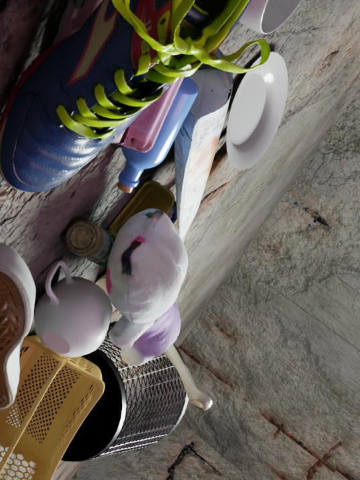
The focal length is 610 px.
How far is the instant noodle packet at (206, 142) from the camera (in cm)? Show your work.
Edges: (221, 70), (181, 238)
Real size ≈ 20.8 cm
Apparent size = √((221 - 181)² + (238 - 70)²) = 173 px
Depth = focal length · real size / apparent size = 610 · 20.8 / 173 = 73.3 cm
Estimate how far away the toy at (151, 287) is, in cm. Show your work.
Edges: (154, 208), (135, 366)
Real size ≈ 18.7 cm
Apparent size = √((154 - 135)² + (366 - 208)²) = 159 px
Depth = focal length · real size / apparent size = 610 · 18.7 / 159 = 71.7 cm
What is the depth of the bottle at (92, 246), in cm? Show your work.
Edges: (66, 231), (110, 249)
Real size ≈ 5.5 cm
Apparent size = √((110 - 66)² + (249 - 231)²) = 48 px
Depth = focal length · real size / apparent size = 610 · 5.5 / 48 = 69.9 cm
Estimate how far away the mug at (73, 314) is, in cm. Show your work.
Edges: (41, 296), (104, 339)
Real size ≈ 9.0 cm
Apparent size = √((104 - 41)² + (339 - 296)²) = 76 px
Depth = focal length · real size / apparent size = 610 · 9.0 / 76 = 72.2 cm
